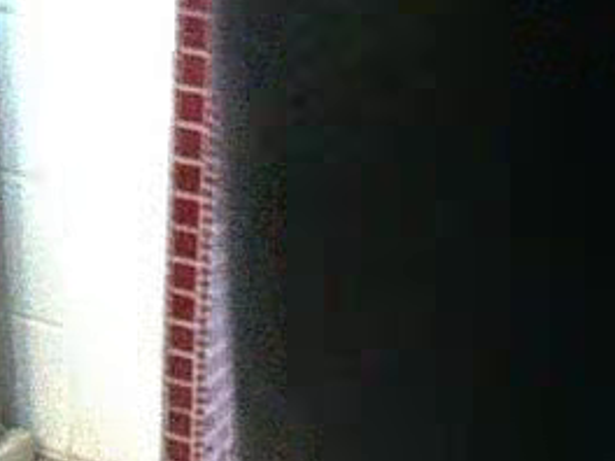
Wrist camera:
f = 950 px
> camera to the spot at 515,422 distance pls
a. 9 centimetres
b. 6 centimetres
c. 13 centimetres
b.
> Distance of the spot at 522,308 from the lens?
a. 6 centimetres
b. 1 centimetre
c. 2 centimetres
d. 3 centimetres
a.
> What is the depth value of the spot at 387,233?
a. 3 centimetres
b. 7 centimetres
b.
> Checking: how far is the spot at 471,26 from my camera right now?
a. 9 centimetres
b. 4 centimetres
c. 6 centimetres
c.
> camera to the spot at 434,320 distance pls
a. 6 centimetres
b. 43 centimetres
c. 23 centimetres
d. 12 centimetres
a.
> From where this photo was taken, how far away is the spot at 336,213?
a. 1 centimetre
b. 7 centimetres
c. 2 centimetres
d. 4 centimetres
b.
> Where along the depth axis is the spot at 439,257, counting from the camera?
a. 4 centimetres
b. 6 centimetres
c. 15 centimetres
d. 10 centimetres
b.
